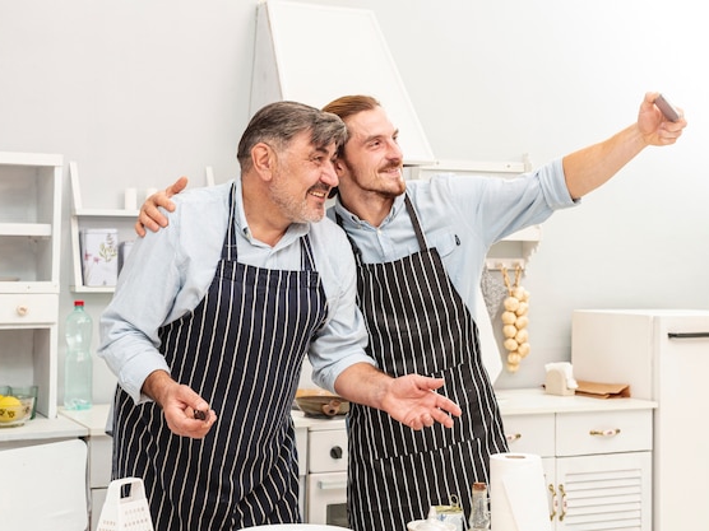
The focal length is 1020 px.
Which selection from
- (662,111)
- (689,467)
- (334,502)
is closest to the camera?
(662,111)

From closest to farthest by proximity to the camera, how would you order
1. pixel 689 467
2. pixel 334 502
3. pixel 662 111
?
pixel 662 111, pixel 334 502, pixel 689 467

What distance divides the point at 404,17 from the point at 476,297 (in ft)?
5.98

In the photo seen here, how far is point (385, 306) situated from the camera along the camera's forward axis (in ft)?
7.69

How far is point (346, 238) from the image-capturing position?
229cm

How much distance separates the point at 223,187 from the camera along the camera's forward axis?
7.23 ft

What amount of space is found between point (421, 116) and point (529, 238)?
65cm

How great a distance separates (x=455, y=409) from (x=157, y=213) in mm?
730

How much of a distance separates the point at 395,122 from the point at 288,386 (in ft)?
4.85

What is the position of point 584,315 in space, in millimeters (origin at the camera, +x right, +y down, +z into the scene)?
(932, 201, 4115)

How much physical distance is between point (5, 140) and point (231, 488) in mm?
1781

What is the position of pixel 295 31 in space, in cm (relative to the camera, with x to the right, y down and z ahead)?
(-21, -82, 355)

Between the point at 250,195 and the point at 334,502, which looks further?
the point at 334,502

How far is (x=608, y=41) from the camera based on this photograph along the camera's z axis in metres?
4.34

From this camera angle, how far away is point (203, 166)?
3611mm

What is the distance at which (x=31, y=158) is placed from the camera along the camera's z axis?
3.14 m

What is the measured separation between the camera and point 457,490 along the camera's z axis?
2274mm

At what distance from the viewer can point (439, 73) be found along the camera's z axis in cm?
403

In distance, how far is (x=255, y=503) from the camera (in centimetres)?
212

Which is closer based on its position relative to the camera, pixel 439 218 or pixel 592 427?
pixel 439 218

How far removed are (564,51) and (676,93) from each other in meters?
0.58

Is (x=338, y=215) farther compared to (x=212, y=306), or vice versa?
(x=338, y=215)

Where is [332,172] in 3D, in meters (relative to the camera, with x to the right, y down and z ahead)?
(-0.05, -0.20, 2.14)
